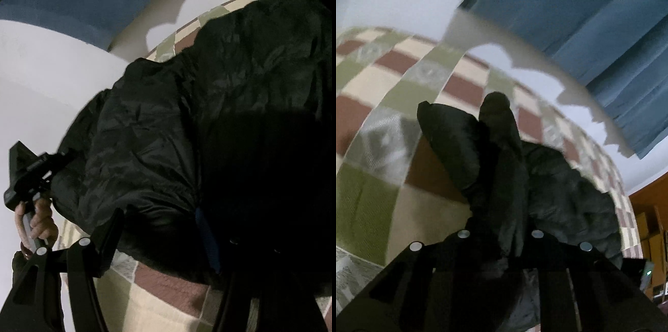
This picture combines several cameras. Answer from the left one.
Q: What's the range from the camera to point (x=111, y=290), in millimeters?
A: 201 millimeters.
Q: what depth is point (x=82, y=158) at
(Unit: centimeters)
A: 24.6 centimeters.
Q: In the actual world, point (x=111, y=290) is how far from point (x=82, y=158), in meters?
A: 0.245 meters.
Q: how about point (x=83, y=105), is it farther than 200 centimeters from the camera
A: No.
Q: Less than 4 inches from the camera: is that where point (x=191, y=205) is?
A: No.
